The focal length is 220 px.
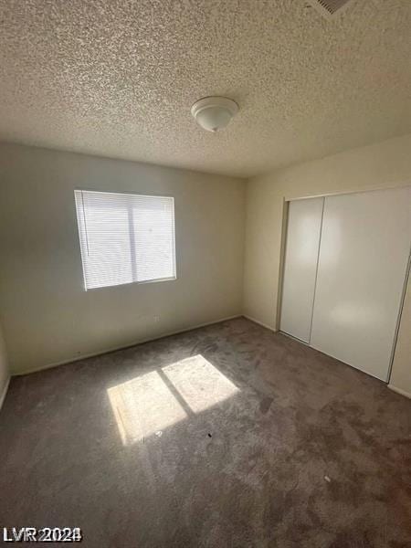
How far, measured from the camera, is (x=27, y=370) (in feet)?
8.16

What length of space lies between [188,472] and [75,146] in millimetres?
2940

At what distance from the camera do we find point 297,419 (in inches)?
74.0

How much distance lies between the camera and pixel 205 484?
1.39 m

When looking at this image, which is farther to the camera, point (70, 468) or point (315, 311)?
point (315, 311)

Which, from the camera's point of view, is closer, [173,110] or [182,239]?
[173,110]

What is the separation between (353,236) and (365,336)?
1.12 m

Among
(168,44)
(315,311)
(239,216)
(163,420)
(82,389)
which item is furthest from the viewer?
(239,216)

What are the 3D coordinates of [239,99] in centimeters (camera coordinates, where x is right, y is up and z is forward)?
(22, 114, 147)

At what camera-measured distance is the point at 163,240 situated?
3148 mm

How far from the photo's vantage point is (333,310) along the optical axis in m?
2.76

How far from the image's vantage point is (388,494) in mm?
1343

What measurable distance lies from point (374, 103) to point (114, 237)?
8.78 feet

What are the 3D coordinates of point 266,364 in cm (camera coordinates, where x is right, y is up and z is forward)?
(72, -108, 266)

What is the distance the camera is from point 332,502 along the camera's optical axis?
51.3 inches

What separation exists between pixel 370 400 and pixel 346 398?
0.21 metres

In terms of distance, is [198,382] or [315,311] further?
[315,311]

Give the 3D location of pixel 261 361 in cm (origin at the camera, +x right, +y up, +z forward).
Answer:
(68, -106, 273)

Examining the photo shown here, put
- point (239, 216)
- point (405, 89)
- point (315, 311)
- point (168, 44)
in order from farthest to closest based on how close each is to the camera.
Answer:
point (239, 216), point (315, 311), point (405, 89), point (168, 44)

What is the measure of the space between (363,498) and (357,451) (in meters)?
0.32

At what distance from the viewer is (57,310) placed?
101 inches

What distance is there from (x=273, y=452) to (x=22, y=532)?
1500 millimetres

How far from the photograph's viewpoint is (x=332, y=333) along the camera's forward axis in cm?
280
